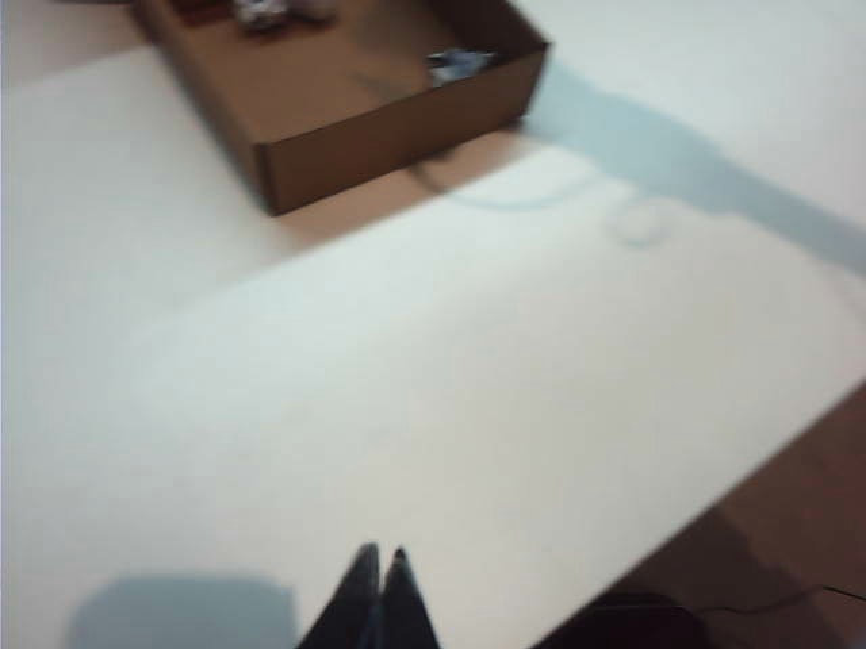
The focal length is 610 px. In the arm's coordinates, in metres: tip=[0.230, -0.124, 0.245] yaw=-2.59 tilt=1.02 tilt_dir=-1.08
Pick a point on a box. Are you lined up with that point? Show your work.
Box: pixel (391, 129)
Where the gripper would land if lowered straight down: (372, 641)
Gap right in the image: about -0.010 m, ignoring height (the point only appears right of the landing spot because of the viewpoint)
Gap up in the image: about 0.275 m
Image right, in the arm's axes = (cos(yaw), sin(yaw)) = (cos(-2.59), sin(-2.59)) = (-0.852, -0.524)
Image up, in the arm's axes = (-sin(yaw), cos(yaw)) = (0.524, -0.852)
Move = gap right * image right + gap up * image up = -0.010 * (-0.852, -0.524) + 0.275 * (0.524, -0.852) = (0.153, -0.229) m
Goal = tip + move = (0.230, -0.124) + (0.153, -0.229) = (0.383, -0.353) m
Length of the move = sqrt(0.153^2 + (-0.229)^2) = 0.275 m
Lined up (within 0.02 m)? 0.275 >= 0.02, so no
